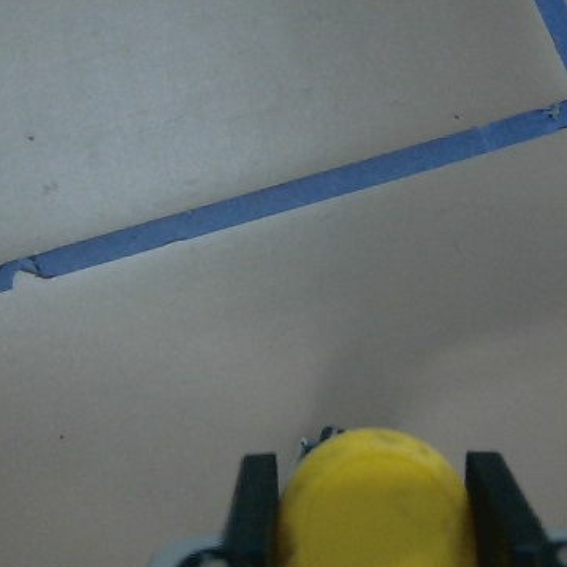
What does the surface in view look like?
It is a flat, plain greyish-beige surface with a few small dark specks and strips of blue tape on it.
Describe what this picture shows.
A rounded yellow object sits between two dark gripper fingers at the bottom, above a pale flat surface marked with blue tape.
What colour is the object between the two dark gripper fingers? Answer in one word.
Yellow
